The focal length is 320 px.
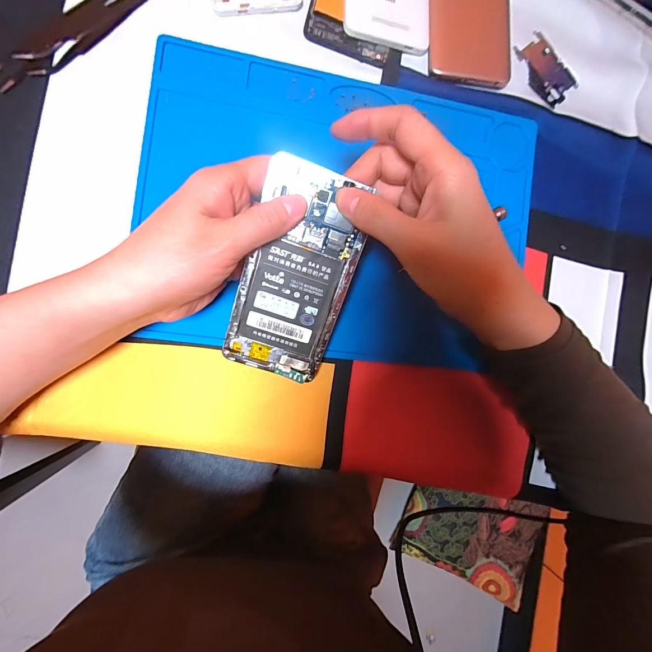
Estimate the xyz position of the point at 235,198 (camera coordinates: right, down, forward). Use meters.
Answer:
(-0.053, -0.074, 0.186)

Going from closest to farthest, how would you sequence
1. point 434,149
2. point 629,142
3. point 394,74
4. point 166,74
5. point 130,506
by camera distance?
1. point 434,149
2. point 166,74
3. point 394,74
4. point 629,142
5. point 130,506

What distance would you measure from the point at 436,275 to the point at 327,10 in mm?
245

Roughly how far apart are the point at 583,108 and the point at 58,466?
3.679ft

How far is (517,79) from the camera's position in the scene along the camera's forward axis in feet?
0.936

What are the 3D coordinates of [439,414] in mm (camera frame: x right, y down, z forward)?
(98, 76, 275)

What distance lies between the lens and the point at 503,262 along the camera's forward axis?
6.66 inches

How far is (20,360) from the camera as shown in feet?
0.581

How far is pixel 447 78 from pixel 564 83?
0.116 meters

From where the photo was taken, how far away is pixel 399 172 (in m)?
0.199

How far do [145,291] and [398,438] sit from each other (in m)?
0.219

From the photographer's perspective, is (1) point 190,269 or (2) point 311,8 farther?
(2) point 311,8

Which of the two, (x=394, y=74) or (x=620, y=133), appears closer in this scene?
(x=394, y=74)

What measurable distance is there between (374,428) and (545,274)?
0.687 feet

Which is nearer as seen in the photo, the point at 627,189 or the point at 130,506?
the point at 627,189

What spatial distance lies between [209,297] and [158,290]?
50 millimetres

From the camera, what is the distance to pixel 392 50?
269mm

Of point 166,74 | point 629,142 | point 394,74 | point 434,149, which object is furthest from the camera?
point 629,142

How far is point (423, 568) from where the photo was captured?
1.162 metres

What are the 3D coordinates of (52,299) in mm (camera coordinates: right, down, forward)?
(-144, -14, 168)

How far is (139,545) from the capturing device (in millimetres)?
354

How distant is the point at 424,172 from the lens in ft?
0.570

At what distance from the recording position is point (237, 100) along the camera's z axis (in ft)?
0.821
